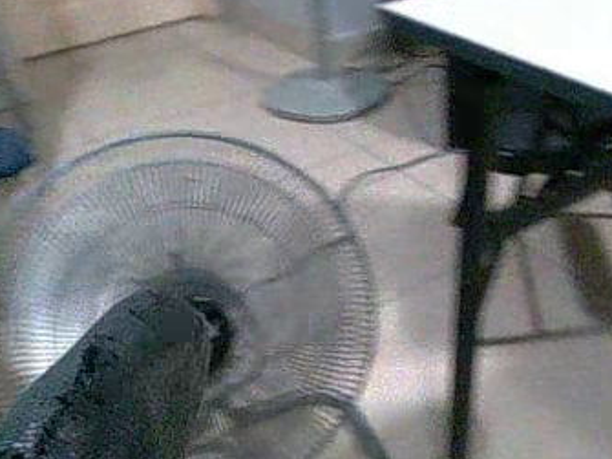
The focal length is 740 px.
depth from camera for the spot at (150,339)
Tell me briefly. The spot at (150,339) lies at roughly 0.086 metres from the camera.
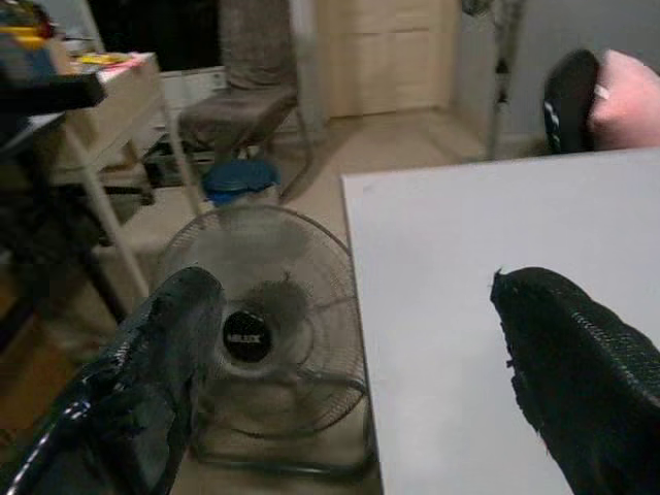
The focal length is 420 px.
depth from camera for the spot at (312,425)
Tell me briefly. The spot at (312,425) lies at roughly 0.816 metres from the camera.
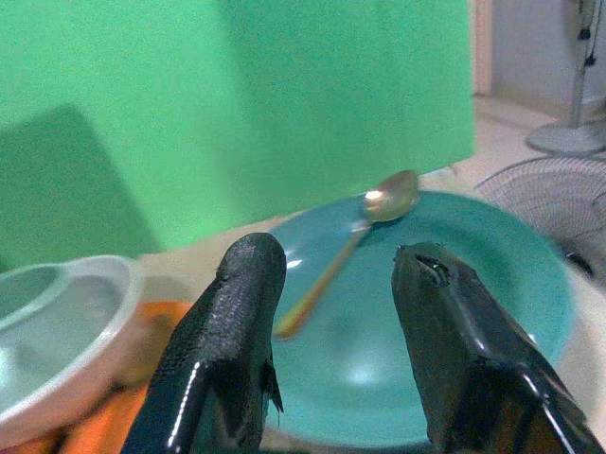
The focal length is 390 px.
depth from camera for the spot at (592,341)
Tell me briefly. The spot at (592,341) lies at roughly 0.212 metres from the camera.
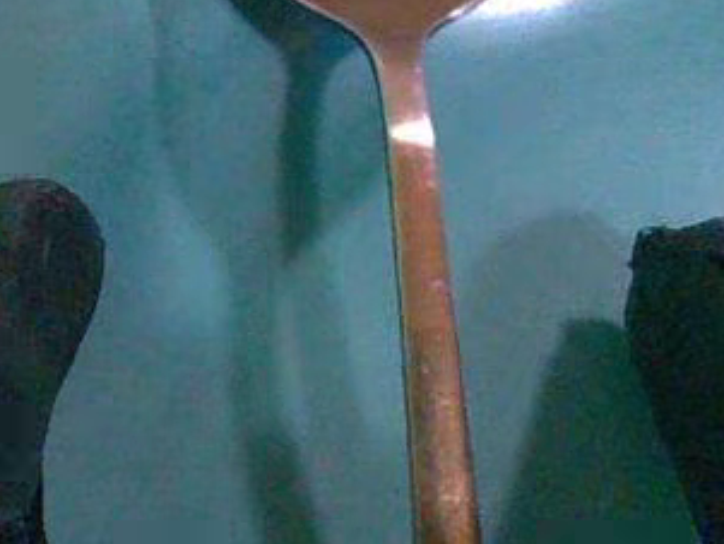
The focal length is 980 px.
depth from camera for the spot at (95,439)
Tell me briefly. The spot at (95,439) lies at roughly 0.099 metres from the camera.
